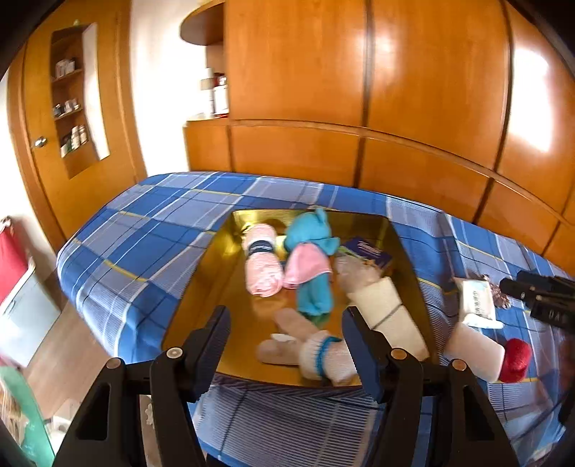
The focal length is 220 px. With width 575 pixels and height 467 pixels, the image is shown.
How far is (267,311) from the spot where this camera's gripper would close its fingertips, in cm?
15.0

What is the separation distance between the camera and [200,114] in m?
0.864

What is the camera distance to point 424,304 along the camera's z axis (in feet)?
0.674

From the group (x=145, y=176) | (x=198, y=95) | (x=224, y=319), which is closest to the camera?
(x=224, y=319)

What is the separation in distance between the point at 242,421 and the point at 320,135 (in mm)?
587

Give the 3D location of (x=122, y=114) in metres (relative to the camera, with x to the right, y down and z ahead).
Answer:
(-1.236, -1.032, 1.075)

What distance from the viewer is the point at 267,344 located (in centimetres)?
20.7

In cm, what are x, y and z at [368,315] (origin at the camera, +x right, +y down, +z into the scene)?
(8.3, 6.5, 20.5)

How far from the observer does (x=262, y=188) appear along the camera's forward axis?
54.1cm

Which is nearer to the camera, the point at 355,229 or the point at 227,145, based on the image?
the point at 355,229

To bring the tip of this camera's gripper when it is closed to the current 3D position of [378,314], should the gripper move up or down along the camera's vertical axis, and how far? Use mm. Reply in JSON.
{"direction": "down", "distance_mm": 29}

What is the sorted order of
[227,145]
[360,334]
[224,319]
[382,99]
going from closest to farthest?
[360,334]
[224,319]
[382,99]
[227,145]

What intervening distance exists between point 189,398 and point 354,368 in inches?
5.63

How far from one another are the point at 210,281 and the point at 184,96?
1.332 meters

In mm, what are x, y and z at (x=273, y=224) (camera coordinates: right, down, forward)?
(-22, -46, 384)

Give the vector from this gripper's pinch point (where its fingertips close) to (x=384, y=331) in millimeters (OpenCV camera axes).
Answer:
(98, 45, 63)

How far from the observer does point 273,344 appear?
205 mm

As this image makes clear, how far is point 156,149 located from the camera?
136.8 cm

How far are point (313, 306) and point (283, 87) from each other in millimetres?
519

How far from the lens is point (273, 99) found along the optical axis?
0.478 meters

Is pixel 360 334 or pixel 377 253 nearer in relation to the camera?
pixel 360 334

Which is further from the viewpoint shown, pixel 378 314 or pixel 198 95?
pixel 198 95

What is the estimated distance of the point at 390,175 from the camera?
50.1 cm

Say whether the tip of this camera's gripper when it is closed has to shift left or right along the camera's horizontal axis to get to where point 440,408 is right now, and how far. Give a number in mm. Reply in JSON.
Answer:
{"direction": "right", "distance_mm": 54}

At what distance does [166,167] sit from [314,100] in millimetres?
1439

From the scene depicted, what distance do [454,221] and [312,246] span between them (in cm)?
40.1

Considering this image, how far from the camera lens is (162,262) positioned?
0.338 m
